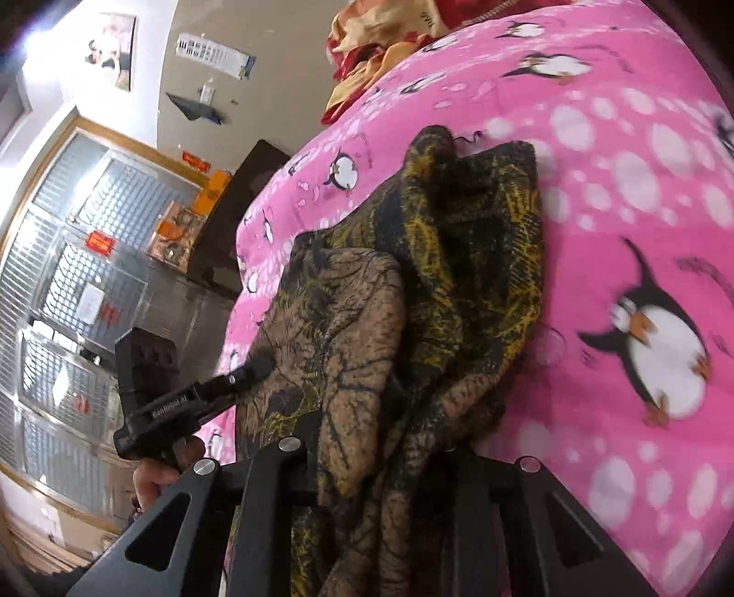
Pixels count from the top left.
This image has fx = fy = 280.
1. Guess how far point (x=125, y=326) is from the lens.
1667 mm
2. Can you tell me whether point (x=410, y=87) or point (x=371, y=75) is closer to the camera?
point (x=410, y=87)
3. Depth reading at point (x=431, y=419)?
79 mm
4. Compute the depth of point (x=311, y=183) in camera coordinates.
269 mm
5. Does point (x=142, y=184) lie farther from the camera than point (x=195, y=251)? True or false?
true
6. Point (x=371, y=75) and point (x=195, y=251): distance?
1443 mm
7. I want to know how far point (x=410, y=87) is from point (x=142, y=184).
2694 mm
